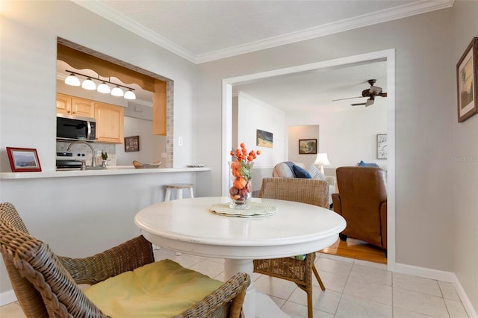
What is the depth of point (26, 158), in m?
1.83
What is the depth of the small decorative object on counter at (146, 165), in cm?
316.8
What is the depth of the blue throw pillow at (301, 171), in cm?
452.3
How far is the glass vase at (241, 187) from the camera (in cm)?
132.3
